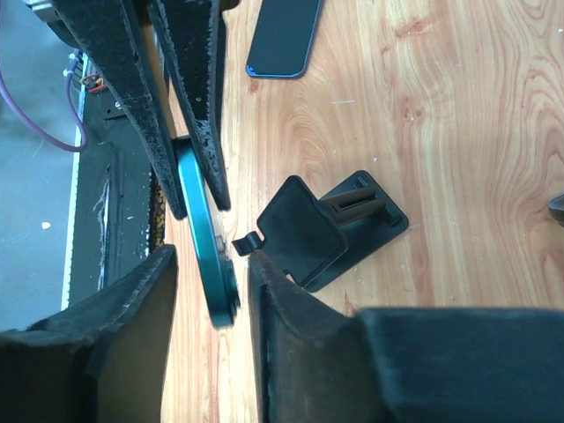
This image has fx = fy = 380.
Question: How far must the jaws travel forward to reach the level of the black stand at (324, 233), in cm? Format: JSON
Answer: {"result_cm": 7.7}

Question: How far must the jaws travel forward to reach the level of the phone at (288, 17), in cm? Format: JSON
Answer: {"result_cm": 36.1}

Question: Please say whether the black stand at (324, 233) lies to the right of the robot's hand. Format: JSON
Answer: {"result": true}

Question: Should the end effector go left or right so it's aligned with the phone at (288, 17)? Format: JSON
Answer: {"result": "right"}

